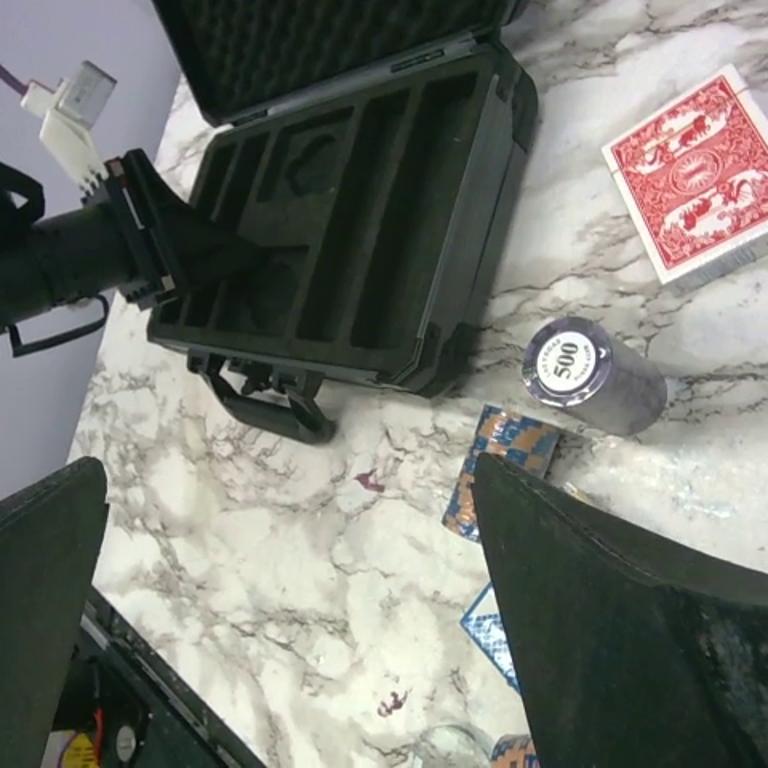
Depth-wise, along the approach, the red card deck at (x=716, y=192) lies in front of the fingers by 16.7 cm.
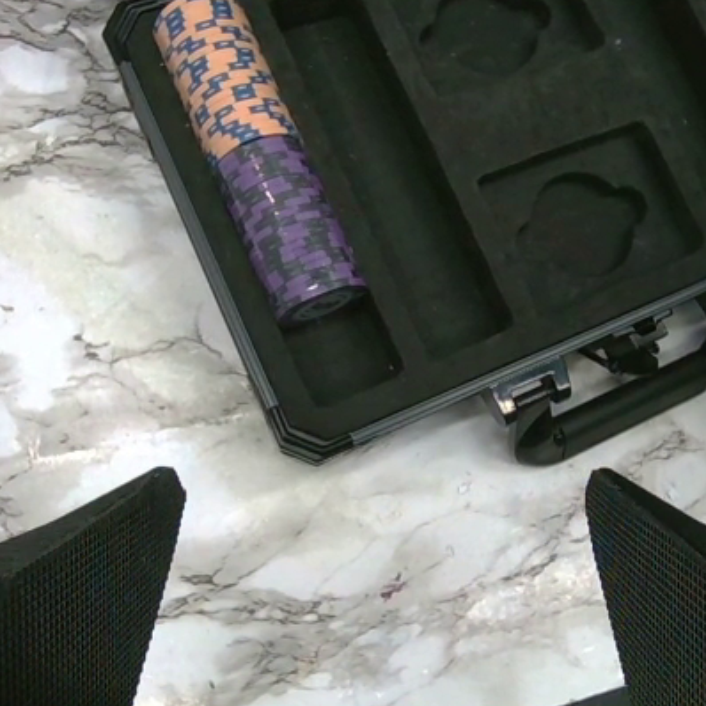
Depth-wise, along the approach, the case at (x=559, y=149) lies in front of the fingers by 20.8 cm.
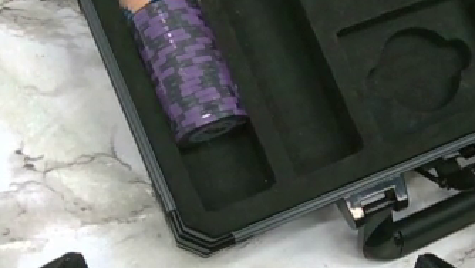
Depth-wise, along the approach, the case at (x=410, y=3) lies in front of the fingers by 20.7 cm.
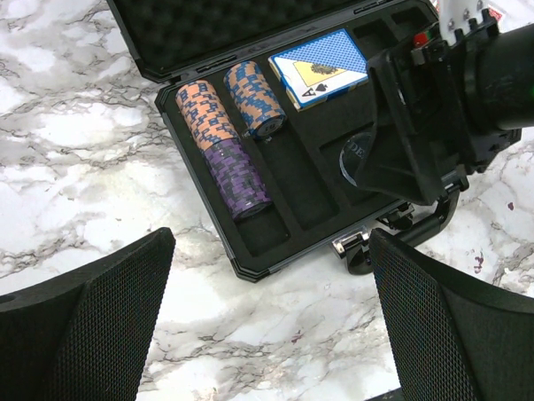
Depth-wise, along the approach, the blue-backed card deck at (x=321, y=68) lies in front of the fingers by 24.1 cm.
